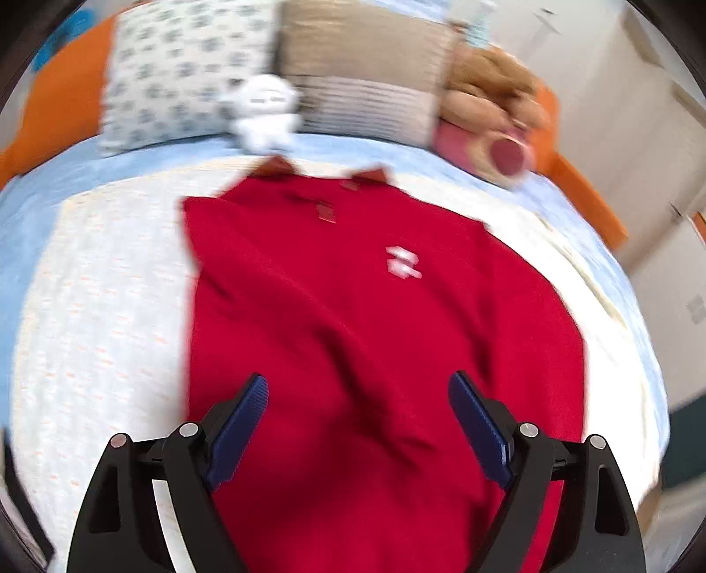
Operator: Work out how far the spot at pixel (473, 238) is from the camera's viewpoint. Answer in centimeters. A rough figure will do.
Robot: Roughly 39 centimeters
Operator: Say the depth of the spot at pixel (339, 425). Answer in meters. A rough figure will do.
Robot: Roughly 0.20 meters
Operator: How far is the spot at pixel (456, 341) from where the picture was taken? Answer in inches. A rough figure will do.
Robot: Roughly 11 inches
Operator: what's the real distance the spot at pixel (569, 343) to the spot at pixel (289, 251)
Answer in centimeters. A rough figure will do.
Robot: Roughly 40 centimeters
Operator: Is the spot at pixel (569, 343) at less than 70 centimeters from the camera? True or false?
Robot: True
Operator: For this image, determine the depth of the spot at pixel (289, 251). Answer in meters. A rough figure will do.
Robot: Roughly 0.29 meters
